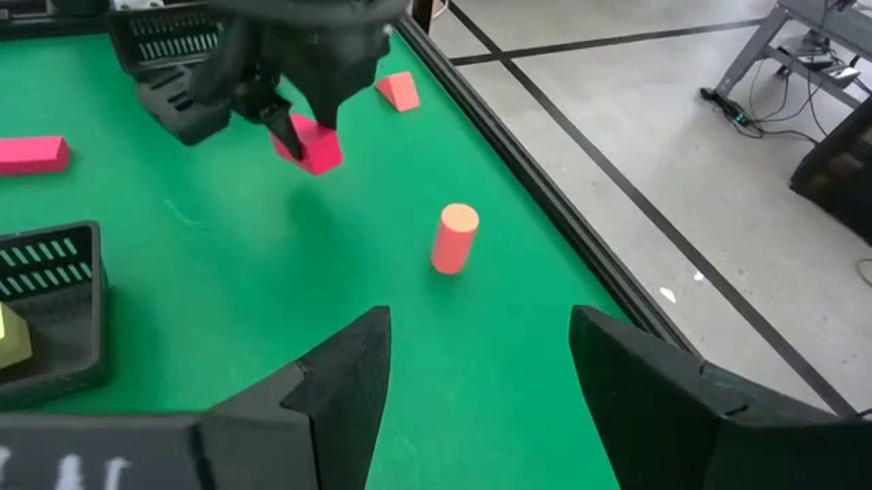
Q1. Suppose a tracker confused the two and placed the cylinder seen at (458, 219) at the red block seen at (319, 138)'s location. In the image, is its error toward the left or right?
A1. left

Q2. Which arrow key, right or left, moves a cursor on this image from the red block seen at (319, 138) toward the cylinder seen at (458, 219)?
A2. right

